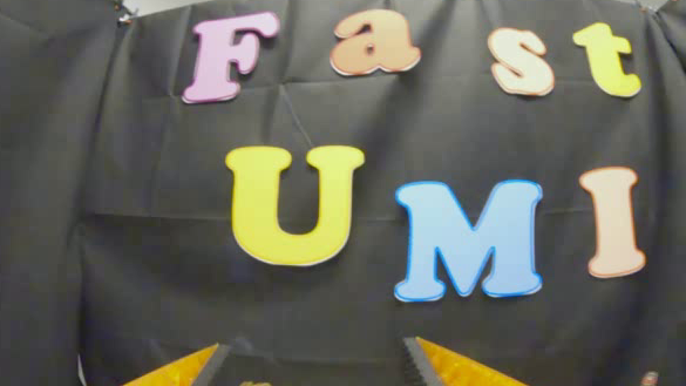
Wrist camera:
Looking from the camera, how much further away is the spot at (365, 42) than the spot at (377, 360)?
13.7 centimetres
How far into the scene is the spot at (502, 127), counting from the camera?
77.4 centimetres
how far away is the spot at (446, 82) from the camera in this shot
81.4 centimetres
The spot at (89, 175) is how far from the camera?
85.9 centimetres
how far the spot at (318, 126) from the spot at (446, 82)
32.1 centimetres
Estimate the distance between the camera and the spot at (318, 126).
84.6 centimetres
